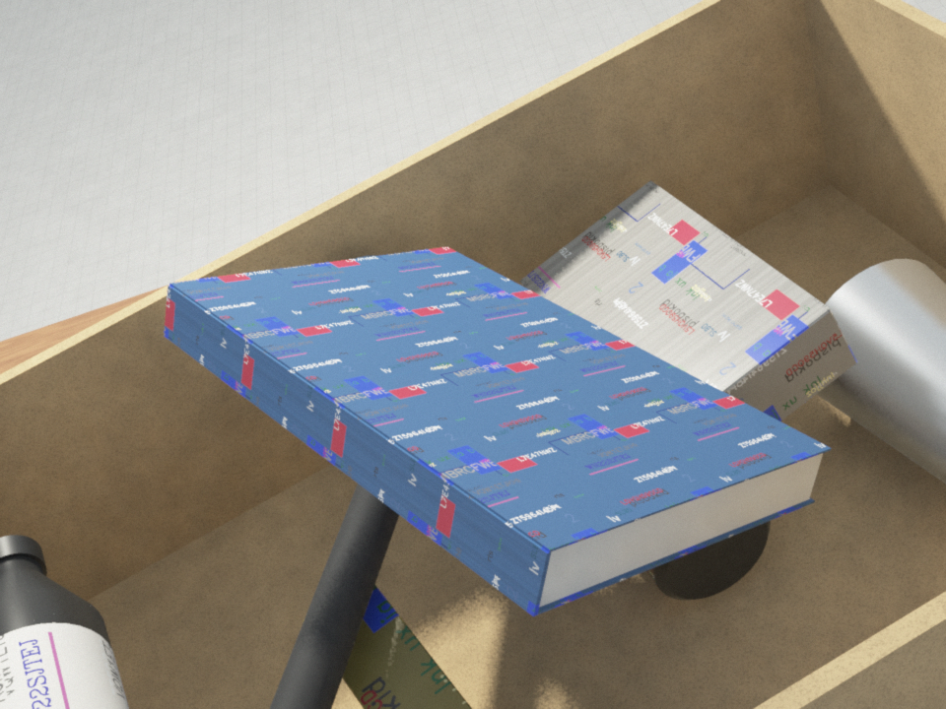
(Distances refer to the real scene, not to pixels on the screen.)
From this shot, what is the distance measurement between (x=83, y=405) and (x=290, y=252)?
0.465 feet

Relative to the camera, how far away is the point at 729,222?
0.834 m

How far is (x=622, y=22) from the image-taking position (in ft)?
9.229

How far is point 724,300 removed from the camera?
62.8cm

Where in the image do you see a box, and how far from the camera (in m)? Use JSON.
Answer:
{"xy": [698, 302], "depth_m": 0.637}

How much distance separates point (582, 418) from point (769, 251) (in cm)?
35.1

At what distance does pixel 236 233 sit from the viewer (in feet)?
8.803

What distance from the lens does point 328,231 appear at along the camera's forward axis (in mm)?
715

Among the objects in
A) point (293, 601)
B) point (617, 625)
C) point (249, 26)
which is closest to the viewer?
point (617, 625)

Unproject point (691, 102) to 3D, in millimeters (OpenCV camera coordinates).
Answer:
(130, -150, 769)

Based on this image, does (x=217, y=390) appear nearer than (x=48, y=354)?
No

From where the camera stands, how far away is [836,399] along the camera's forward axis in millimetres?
670

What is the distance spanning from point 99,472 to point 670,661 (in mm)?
339

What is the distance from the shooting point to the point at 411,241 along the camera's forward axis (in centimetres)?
74.1

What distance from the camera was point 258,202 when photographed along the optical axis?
2743mm

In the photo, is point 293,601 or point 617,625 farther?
point 293,601

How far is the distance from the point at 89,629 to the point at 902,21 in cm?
50.2

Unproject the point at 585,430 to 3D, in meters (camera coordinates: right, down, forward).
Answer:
(0.044, 0.030, 0.510)
